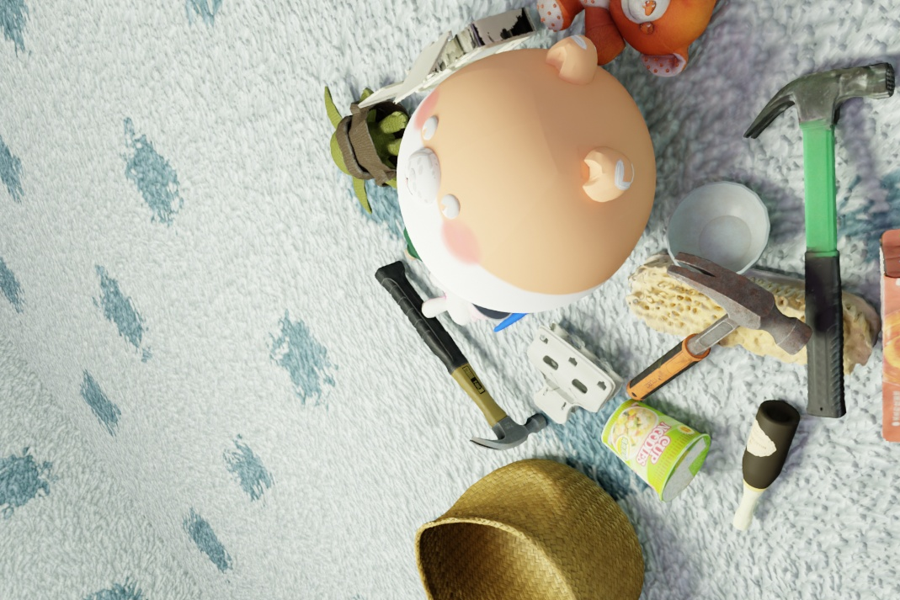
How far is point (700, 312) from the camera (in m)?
0.796
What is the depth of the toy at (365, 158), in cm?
104.8
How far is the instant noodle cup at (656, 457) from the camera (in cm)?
96.0
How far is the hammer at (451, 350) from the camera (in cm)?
112.0
